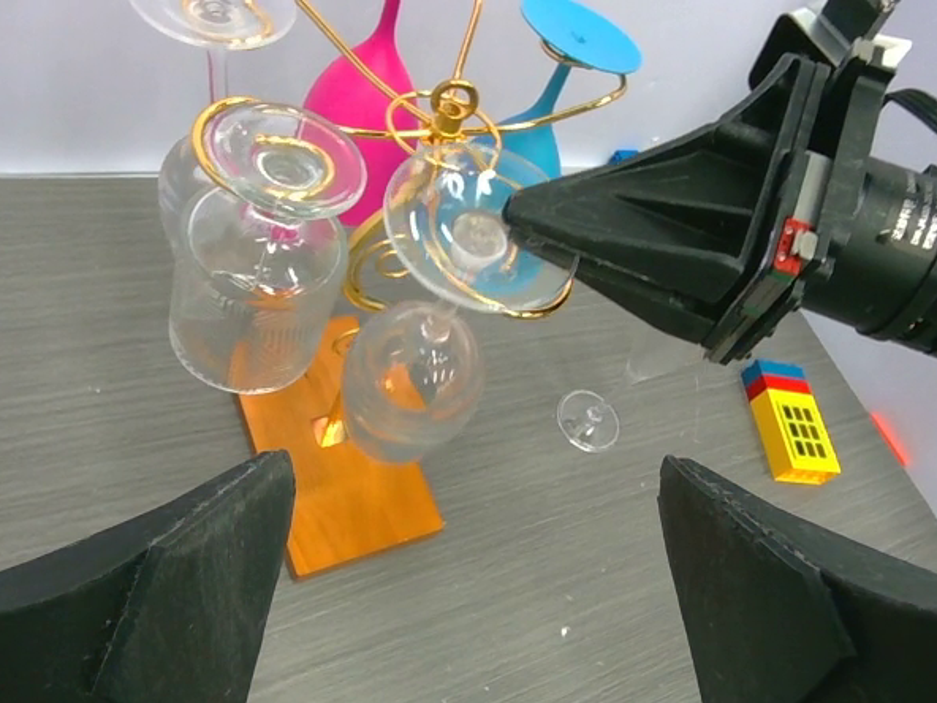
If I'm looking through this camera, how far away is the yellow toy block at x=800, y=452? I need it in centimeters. It's roughly 71.6 cm from the lens.
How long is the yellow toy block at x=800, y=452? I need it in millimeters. Best guess, 105 mm.
